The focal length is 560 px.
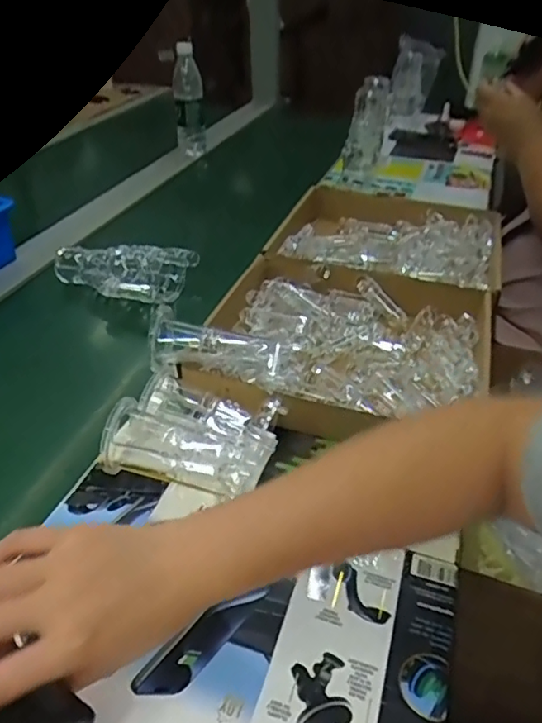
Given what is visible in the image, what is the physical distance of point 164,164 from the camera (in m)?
1.334

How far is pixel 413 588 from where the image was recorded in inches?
17.31

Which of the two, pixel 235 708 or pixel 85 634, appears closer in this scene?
pixel 85 634

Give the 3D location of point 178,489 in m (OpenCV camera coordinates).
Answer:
(-0.084, 0.117, 0.515)

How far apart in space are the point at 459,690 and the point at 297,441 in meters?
0.303

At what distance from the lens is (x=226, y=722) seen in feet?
1.187

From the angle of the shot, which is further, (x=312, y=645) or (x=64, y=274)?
(x=64, y=274)

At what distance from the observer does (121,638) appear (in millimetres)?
306

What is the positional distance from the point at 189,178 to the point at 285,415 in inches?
39.07

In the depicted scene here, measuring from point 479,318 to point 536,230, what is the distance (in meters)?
0.295

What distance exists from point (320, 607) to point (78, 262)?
1.947 feet

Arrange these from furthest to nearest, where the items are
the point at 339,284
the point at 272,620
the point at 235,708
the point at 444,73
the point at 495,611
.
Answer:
the point at 444,73
the point at 339,284
the point at 495,611
the point at 272,620
the point at 235,708

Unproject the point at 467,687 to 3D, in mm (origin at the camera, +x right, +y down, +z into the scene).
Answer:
(198, 329, 568)

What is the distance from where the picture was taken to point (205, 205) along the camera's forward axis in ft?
4.692

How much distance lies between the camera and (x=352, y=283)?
750 millimetres

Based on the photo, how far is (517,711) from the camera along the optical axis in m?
0.551

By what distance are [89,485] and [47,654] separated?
9.21 inches

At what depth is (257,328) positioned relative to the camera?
0.686m

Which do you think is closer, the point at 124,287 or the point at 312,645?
the point at 312,645

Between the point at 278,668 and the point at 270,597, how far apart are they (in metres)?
0.052

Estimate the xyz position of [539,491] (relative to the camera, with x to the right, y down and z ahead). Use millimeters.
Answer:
(146, 70, 305)

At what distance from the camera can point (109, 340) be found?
800 mm

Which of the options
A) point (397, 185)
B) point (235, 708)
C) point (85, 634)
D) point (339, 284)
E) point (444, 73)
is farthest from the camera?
point (444, 73)
